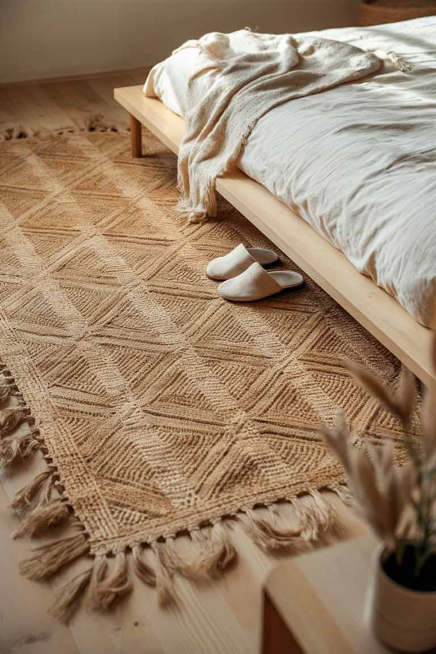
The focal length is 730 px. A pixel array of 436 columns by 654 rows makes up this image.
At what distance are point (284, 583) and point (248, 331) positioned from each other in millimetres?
1138

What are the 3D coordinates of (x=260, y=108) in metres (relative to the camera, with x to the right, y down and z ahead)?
(0.13, -0.67, 2.25)

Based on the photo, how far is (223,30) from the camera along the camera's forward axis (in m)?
4.25

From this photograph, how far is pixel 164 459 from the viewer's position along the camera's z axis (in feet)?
5.07

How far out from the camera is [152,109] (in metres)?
2.81

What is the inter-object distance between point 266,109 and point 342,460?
5.64 ft

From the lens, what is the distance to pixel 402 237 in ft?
5.22

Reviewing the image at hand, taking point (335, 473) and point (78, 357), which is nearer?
point (335, 473)

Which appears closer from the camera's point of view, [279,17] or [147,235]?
[147,235]

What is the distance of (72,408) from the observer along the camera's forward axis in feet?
5.54

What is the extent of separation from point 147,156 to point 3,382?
157 centimetres

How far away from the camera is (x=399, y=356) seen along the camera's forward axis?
1550 mm

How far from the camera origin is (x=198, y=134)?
246 cm

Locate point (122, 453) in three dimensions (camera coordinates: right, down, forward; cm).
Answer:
(-20, 27, 156)

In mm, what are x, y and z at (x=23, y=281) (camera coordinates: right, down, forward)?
(-584, -137, 2189)

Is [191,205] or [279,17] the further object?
[279,17]

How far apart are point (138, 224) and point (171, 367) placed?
85cm

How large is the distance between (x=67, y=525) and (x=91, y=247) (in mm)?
1179

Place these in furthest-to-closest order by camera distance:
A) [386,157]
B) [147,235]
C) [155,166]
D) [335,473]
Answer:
[155,166]
[147,235]
[386,157]
[335,473]

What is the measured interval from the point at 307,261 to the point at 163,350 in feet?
1.43

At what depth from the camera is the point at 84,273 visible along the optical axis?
2234 millimetres

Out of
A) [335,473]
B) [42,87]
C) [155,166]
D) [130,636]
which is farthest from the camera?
[42,87]

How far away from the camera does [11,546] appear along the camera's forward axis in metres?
1.35
